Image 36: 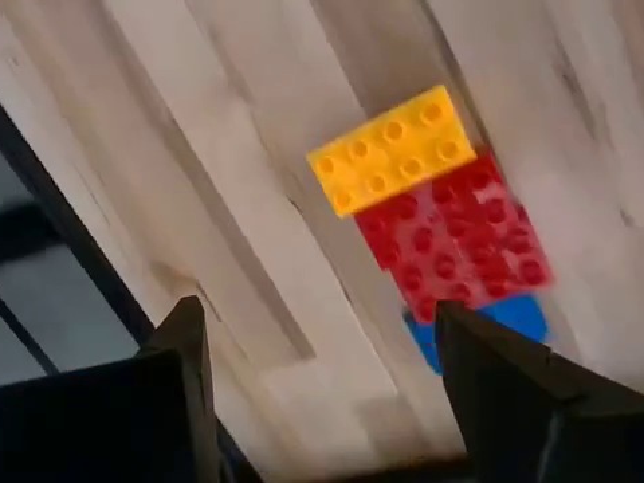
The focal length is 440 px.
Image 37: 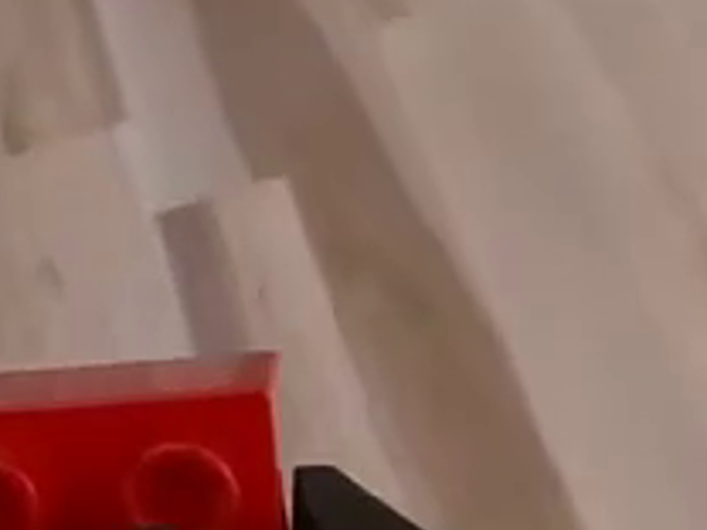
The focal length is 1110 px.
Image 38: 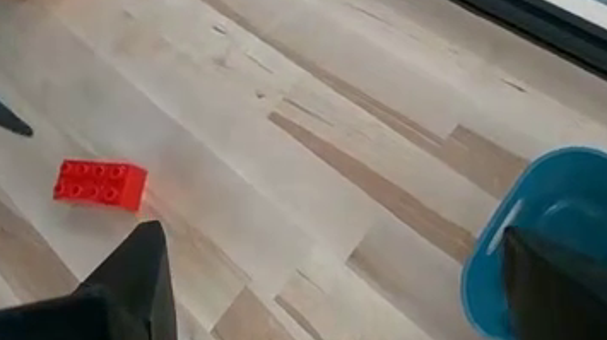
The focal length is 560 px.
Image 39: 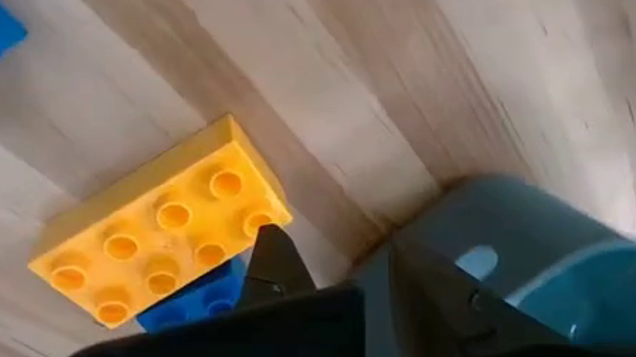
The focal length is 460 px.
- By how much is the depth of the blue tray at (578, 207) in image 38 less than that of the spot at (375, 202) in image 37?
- 0.055 metres
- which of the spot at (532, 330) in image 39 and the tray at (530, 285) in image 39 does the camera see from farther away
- The tray at (530, 285) in image 39
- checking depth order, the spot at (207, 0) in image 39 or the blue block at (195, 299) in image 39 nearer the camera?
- The spot at (207, 0) in image 39
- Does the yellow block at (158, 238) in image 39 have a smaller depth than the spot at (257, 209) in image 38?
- Yes
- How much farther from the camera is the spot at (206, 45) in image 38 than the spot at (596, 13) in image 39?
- 0.293 metres
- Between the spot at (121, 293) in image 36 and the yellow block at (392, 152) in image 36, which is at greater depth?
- The spot at (121, 293) in image 36
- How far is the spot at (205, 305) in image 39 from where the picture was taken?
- Approx. 0.147 metres
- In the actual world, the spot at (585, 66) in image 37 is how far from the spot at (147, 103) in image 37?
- Approx. 0.145 metres
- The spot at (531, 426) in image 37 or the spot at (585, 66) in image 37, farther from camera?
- The spot at (585, 66) in image 37
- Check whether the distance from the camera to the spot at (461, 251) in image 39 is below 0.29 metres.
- Yes
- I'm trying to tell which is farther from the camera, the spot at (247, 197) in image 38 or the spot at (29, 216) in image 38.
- The spot at (29, 216) in image 38
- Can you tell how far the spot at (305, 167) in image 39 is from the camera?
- Approx. 0.152 metres
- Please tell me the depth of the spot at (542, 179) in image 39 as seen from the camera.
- Approx. 0.179 metres
